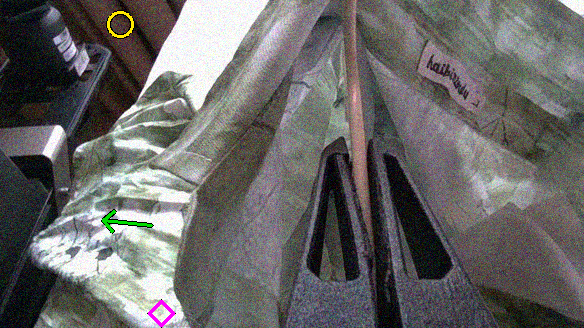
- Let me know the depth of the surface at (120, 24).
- About 54.9 inches.
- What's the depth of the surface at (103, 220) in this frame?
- About 15.7 inches.
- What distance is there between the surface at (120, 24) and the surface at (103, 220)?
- About 46.2 inches.
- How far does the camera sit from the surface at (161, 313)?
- About 11.0 inches.
